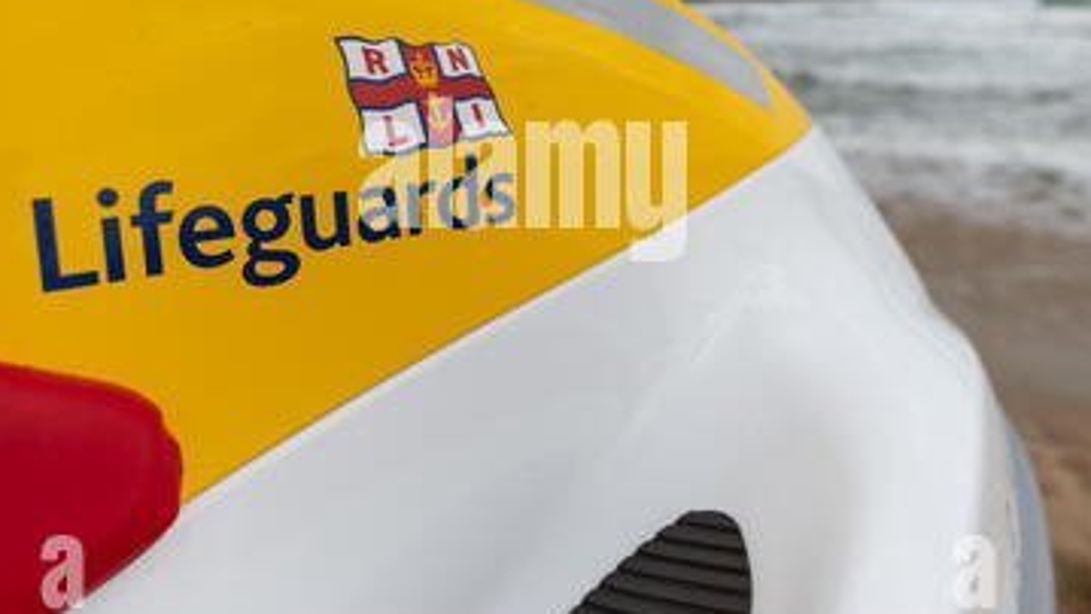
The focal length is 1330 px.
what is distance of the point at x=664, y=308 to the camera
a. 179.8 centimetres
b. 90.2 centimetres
b
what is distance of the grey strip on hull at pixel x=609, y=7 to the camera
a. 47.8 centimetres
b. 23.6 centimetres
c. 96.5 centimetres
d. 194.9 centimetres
c
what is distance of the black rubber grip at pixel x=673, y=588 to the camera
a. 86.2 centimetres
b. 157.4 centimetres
a
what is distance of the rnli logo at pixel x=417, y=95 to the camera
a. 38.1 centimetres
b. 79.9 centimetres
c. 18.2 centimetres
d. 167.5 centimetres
b
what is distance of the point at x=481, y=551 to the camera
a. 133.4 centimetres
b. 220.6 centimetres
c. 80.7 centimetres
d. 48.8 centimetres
c
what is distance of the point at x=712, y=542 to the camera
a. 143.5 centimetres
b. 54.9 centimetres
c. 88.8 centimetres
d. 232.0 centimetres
c
